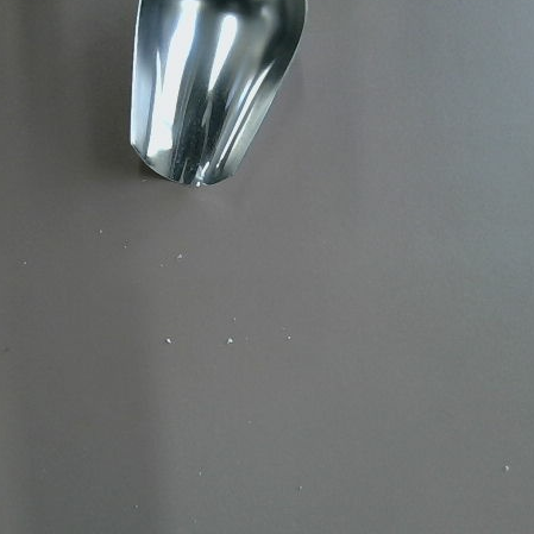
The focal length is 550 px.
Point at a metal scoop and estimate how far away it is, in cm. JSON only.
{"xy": [219, 25], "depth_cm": 33.2}
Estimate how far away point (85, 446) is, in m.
0.358
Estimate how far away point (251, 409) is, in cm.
35.4
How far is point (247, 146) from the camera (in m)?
0.332
